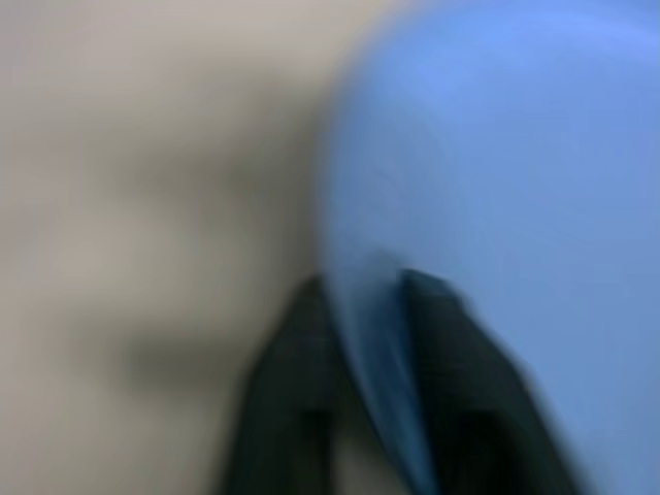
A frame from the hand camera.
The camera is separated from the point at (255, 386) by 6.6 cm.
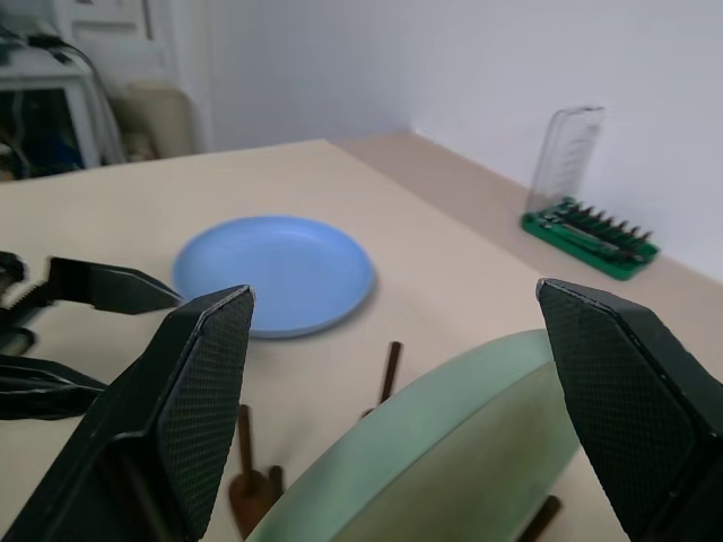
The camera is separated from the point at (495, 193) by 69.7 cm.
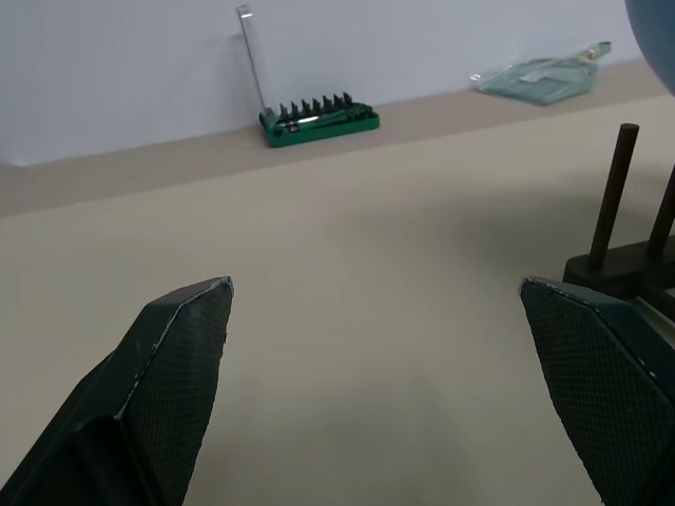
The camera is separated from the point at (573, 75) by 60.2 cm.
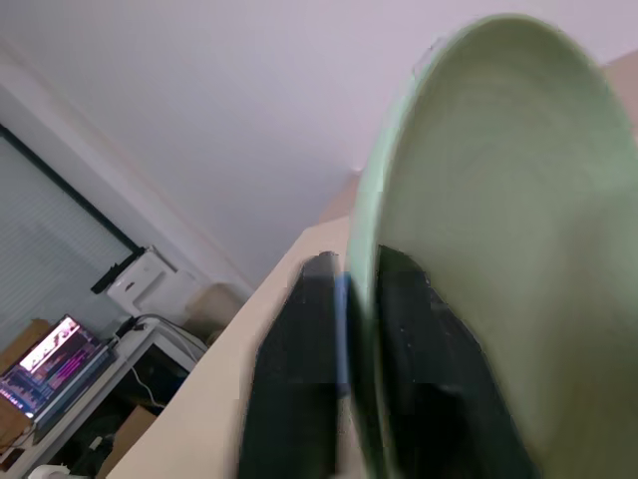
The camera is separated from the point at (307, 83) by 82.2 cm.
